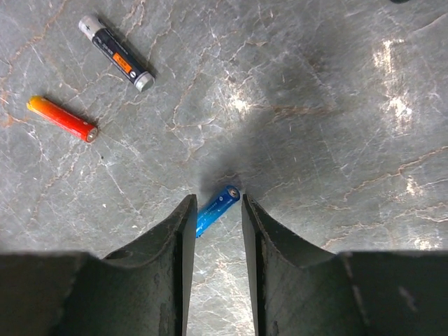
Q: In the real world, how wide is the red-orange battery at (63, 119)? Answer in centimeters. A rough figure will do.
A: That'd be about 1 centimeter.
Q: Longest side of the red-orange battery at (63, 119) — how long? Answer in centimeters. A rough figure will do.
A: Looks like 4 centimeters.
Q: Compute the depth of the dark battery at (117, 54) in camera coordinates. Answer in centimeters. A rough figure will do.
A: 13 centimeters or so.
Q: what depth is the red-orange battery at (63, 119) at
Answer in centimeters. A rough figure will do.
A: Roughly 16 centimeters from the viewpoint.
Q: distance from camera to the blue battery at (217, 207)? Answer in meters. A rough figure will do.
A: The depth is 0.15 meters.
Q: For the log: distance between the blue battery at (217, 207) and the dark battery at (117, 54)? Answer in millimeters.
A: Around 93 millimeters, point to point.
